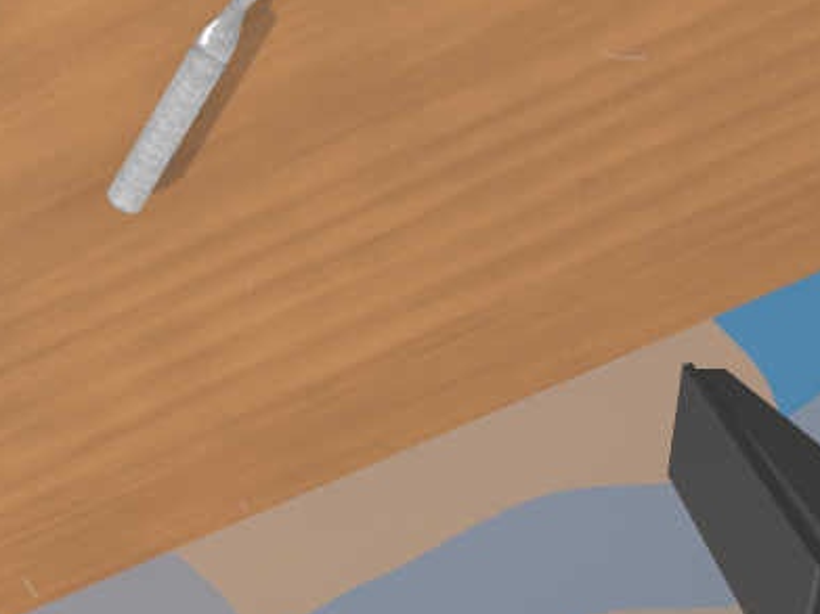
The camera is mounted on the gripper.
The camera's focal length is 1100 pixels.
Question: I'd like the distance from the camera to the drill bit. [metres] Roughly is fine. Reply in plain English.
Answer: It's roughly 0.20 metres from the lens.

